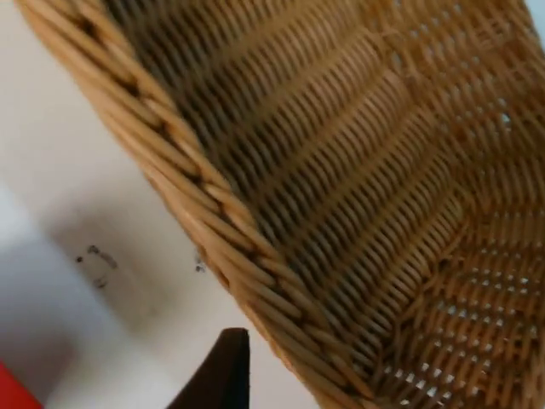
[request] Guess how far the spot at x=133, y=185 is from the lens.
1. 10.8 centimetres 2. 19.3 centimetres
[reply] 2
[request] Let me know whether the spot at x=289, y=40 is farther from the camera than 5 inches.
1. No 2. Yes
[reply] 2
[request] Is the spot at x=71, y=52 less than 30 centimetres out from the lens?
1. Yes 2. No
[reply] 1
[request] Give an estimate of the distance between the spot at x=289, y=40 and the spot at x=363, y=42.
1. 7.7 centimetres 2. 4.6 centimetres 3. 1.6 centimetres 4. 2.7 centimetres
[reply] 2
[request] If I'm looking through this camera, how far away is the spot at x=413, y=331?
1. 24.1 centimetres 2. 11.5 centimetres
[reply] 1
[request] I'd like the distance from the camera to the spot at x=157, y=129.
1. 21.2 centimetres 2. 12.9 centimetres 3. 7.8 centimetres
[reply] 2
